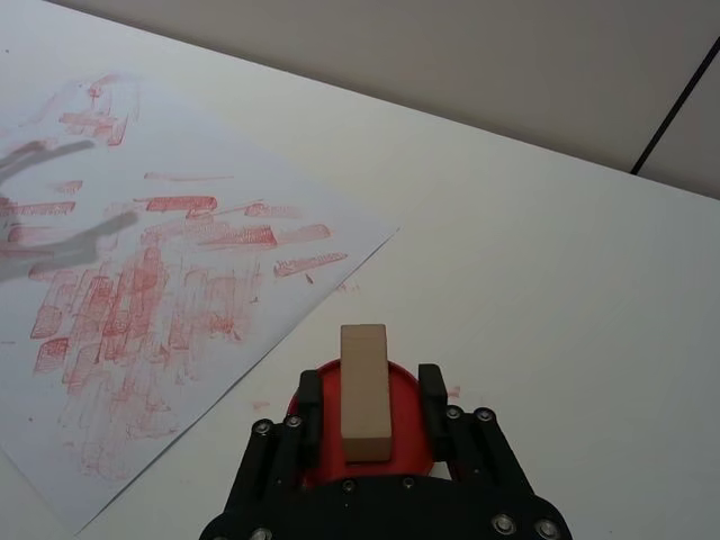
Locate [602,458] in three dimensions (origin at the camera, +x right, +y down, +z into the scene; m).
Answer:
(0.106, 0.084, 0.194)

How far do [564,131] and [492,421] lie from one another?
0.271 meters

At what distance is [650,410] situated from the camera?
0.210 meters

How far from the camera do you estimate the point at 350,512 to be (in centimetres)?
10.1

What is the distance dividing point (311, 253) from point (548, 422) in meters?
0.149

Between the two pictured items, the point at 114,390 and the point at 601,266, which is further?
the point at 601,266

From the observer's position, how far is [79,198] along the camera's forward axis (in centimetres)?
26.9

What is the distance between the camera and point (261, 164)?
299 millimetres

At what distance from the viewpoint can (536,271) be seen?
0.257 m

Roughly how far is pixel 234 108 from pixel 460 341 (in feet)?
0.805

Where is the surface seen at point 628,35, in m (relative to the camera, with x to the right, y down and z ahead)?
(0.171, -0.151, 0.282)

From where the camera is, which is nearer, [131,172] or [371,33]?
[131,172]

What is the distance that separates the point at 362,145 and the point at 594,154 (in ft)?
0.593

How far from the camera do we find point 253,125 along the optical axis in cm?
32.6

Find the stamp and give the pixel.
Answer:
[366,394]

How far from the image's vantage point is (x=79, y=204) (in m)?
0.266

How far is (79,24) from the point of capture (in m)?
0.407

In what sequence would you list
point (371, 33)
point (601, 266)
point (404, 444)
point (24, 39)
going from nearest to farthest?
1. point (404, 444)
2. point (601, 266)
3. point (371, 33)
4. point (24, 39)
